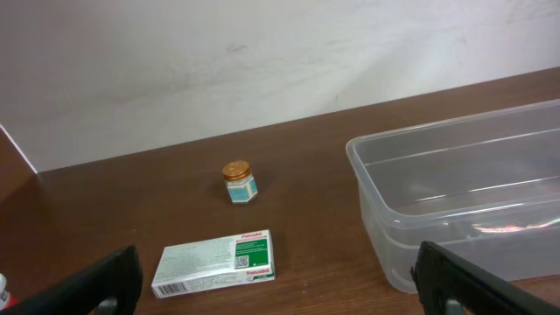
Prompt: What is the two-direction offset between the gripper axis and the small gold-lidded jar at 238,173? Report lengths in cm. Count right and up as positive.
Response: (-5.8, -11.8)

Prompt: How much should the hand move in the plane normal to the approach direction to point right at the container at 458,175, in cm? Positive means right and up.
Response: (20.4, -8.8)

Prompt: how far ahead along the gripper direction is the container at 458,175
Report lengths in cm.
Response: 21.2

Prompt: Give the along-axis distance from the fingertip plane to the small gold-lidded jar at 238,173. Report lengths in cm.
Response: 26.9

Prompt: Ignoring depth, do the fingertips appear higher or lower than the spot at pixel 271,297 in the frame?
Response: higher

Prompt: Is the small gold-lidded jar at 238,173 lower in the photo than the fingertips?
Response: no

